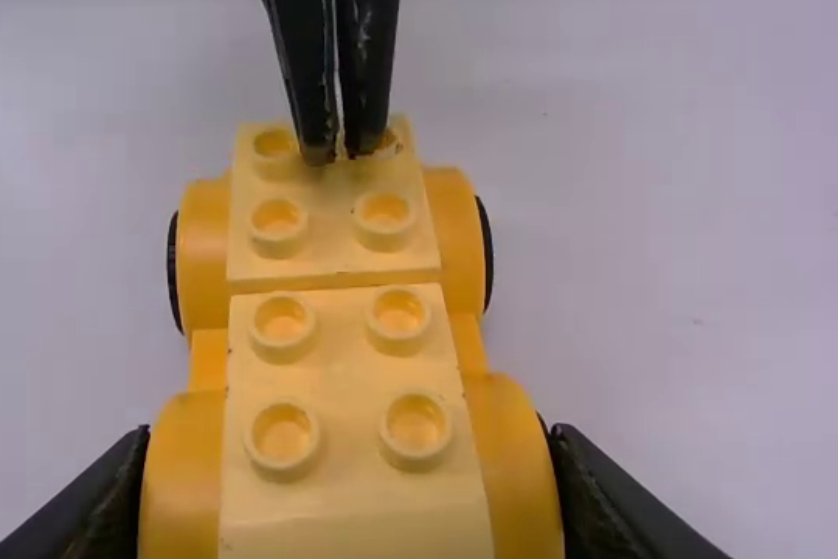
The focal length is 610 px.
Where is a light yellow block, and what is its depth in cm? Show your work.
Pixel: (354, 502)
Endpoints: (224, 445), (474, 445)
Apparent size = 474 - 224 = 250 px
Real size: about 3.3 cm
Depth = focal length * real size / apparent size = 610 * 3.3 / 250 = 8.1 cm
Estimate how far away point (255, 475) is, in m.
0.08
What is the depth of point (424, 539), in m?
0.07
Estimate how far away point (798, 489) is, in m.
0.11
